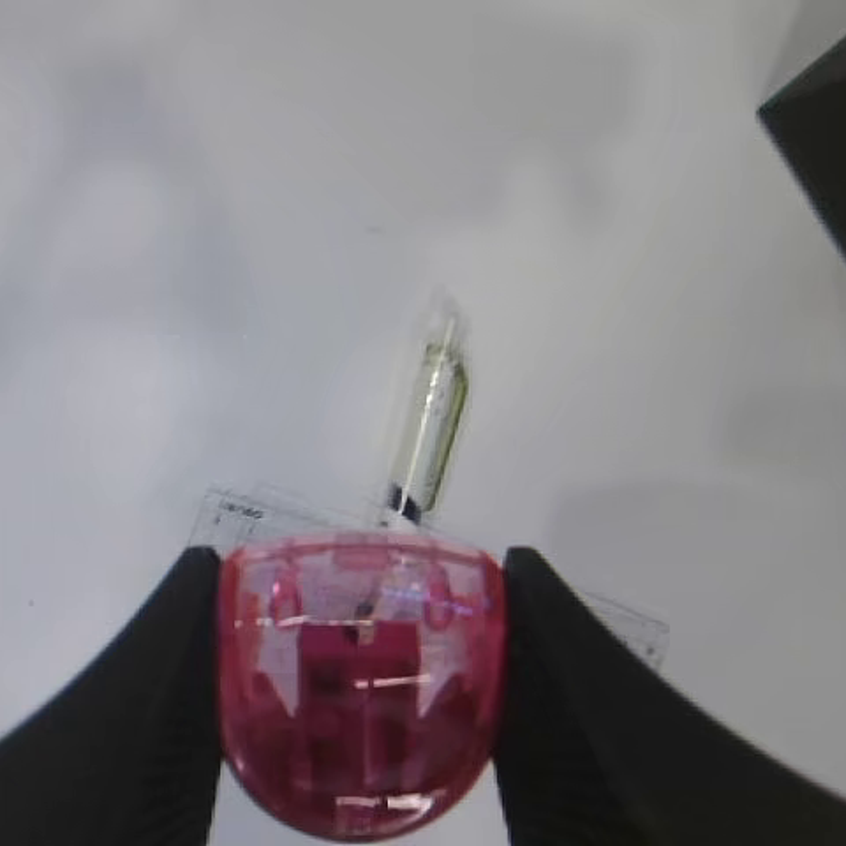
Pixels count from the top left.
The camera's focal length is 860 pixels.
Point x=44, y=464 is 0.000 metres above the work surface.
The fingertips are 0.144 metres off the work surface.
